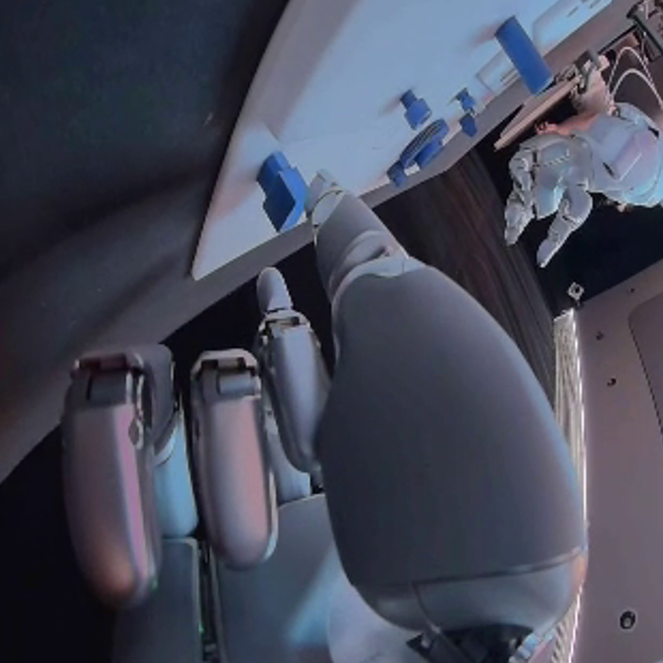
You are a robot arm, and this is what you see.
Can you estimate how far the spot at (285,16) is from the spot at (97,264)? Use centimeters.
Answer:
11.1 centimeters
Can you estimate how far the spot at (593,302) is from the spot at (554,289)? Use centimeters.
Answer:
44.5 centimeters
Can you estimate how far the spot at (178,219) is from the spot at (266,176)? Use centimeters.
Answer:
4.8 centimeters
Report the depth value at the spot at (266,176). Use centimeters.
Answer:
12.2 centimeters
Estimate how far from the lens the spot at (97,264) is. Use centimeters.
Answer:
10.5 centimeters
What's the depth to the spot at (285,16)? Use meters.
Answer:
0.067 meters
